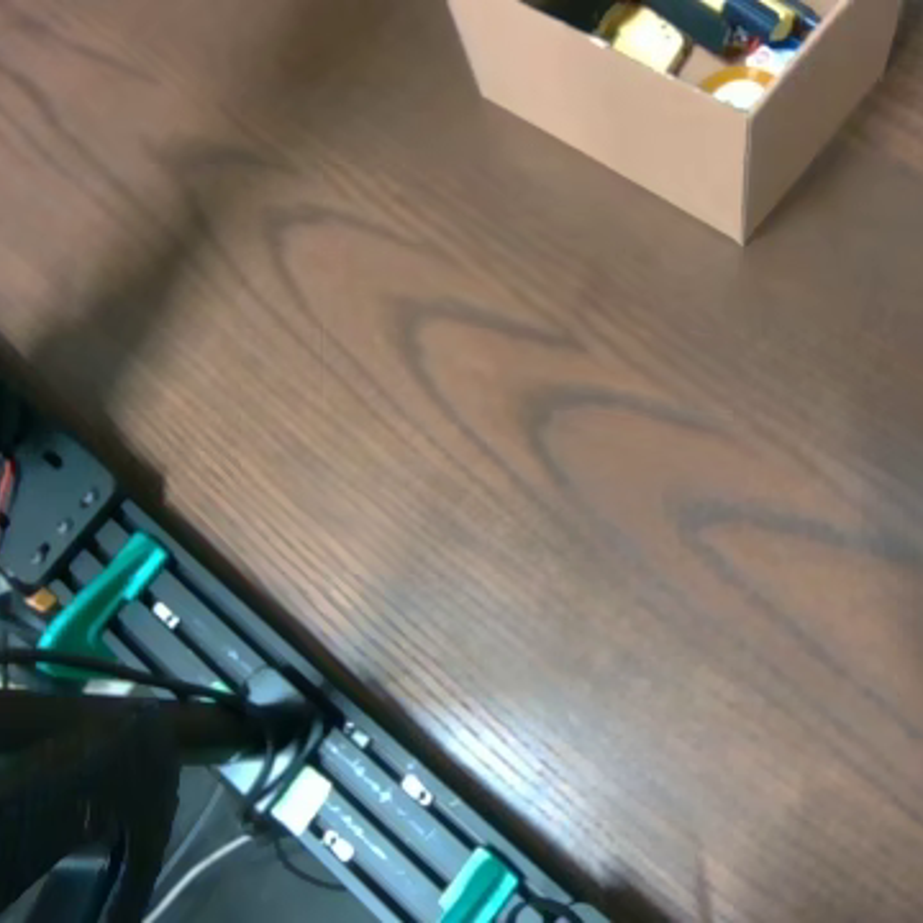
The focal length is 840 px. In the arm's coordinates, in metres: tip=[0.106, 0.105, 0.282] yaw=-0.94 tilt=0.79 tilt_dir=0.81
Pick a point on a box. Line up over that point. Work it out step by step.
Box: pixel (719, 157)
Going straight down, the gripper lands at: (677, 761)
Error right in the image ≈ 0.032 m
Error up in the image ≈ 0.266 m
Image right, in the arm's axes = (cos(yaw), sin(yaw)) = (cos(-0.94), sin(-0.94)) = (0.590, -0.808)
Image up, in the arm's axes = (-sin(yaw), cos(yaw)) = (0.808, 0.590)
Move = error right · image right + error up · image up = 0.032 · (0.590, -0.808) + 0.266 · (0.808, 0.590) = (0.234, 0.131) m
Goal = tip + move = (0.106, 0.105) + (0.234, 0.131) = (0.340, 0.236) m
Distance to move = √(0.234² + 0.131²) = 0.268 m
Lined up to begin with (within 0.02 m)? 0.268 ≥ 0.02, so no
